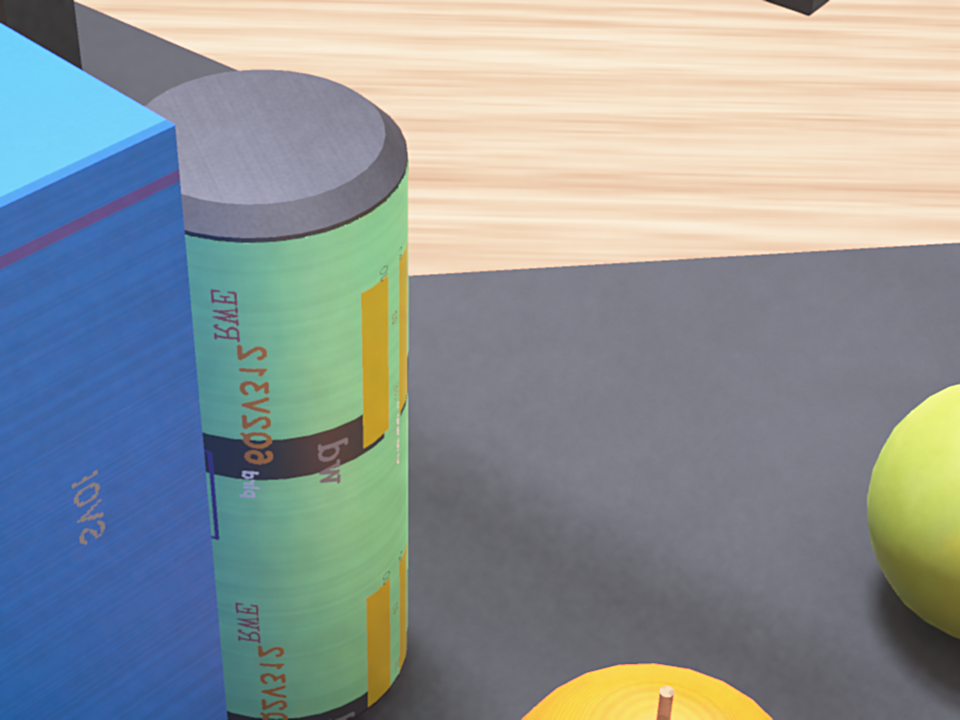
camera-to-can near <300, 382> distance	33.0 cm.
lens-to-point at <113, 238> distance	23.9 cm.
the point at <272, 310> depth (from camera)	31.9 cm.
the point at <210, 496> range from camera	34.8 cm.
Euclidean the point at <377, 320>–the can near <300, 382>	1.8 cm.
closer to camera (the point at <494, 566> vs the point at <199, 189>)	The point at <199, 189>.
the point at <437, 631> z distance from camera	41.8 cm.
